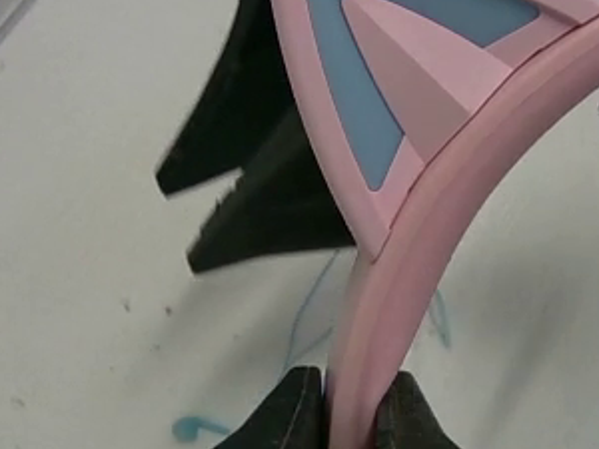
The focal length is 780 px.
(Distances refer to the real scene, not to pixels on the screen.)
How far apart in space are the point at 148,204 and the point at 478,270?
8.98 inches

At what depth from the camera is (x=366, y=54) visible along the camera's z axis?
0.121 m

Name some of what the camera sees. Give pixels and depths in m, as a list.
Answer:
- pink cat-ear headband (394, 50): 0.121 m

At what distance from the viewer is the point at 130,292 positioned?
0.522 meters

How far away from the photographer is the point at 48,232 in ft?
1.758

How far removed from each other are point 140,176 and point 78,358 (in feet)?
0.424

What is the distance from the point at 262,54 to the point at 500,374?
285mm

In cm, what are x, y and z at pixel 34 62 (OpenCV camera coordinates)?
(-18.4, -11.2, 58.0)

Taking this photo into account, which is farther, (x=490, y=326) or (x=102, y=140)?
(x=102, y=140)

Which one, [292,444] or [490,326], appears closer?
[292,444]

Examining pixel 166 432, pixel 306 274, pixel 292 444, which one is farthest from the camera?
pixel 306 274

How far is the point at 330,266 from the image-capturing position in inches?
20.80

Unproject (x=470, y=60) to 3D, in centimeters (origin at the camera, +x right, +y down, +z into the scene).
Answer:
(2.6, -2.5, 12.1)

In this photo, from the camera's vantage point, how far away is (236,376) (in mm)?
503

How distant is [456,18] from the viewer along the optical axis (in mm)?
120

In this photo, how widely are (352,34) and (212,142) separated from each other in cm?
22.6

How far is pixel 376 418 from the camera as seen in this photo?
0.121m

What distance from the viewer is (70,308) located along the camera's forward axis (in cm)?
51.8
